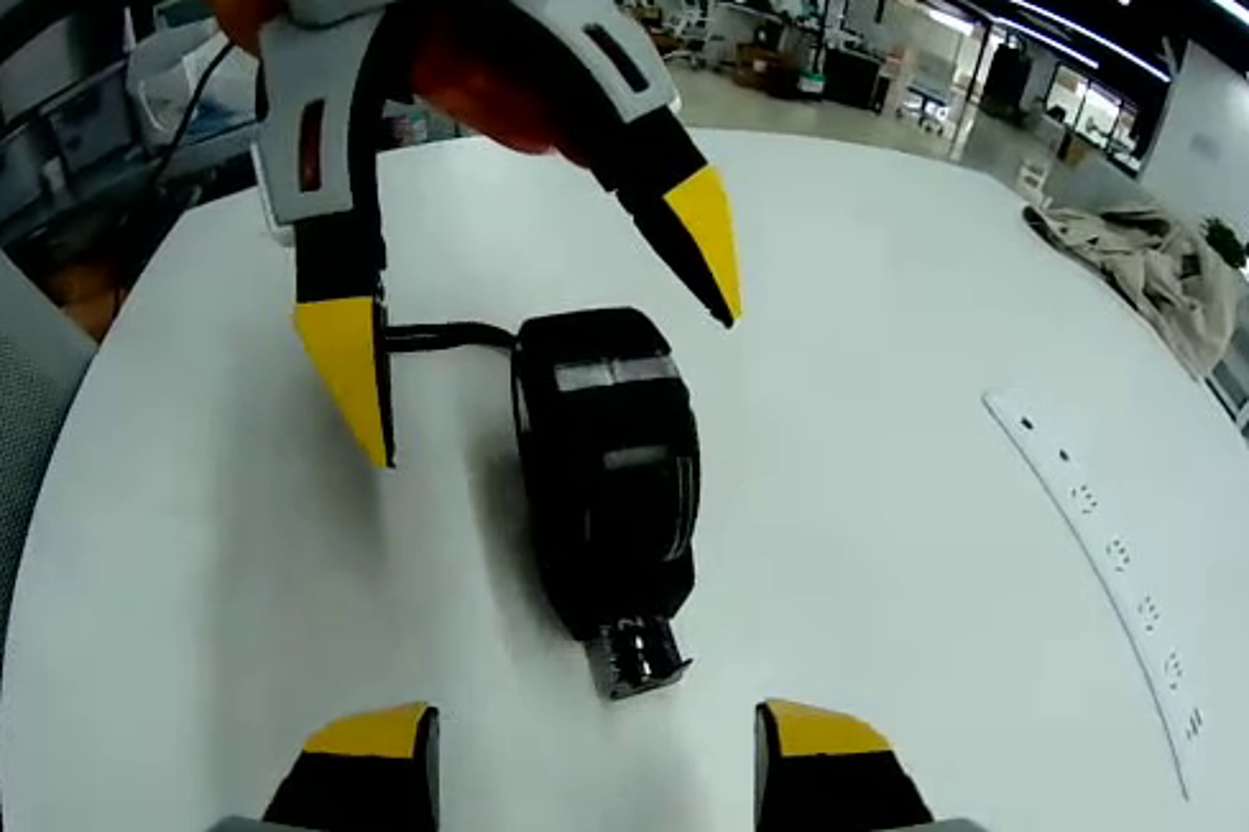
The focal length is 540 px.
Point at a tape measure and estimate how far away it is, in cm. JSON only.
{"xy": [598, 391], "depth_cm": 13.5}
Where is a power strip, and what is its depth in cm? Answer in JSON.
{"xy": [1035, 437], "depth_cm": 25.6}
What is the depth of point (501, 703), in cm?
16.1
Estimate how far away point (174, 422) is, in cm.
22.4
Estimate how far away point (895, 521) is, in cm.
21.3
